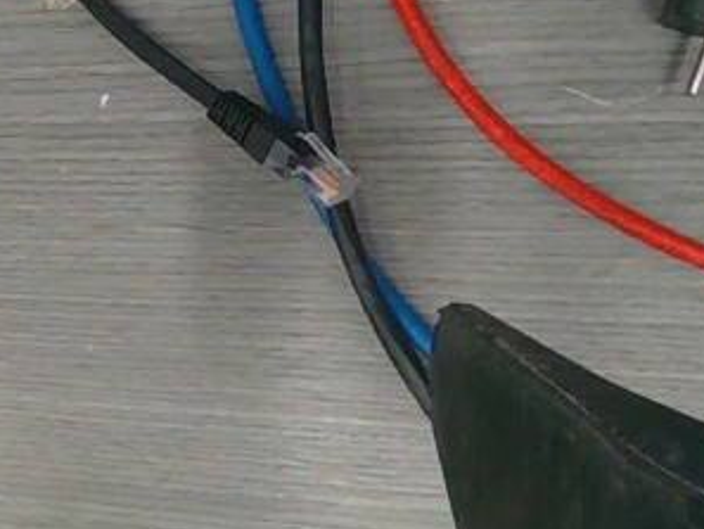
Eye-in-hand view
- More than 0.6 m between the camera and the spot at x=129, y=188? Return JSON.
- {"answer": false}
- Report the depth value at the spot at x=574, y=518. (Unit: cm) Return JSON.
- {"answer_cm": 10.4}
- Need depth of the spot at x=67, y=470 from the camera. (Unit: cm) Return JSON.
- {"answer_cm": 30.2}
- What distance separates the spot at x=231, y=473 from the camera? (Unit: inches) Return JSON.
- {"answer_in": 11.7}
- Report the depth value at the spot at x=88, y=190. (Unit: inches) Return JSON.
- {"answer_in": 11.5}
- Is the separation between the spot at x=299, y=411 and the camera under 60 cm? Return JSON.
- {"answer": true}
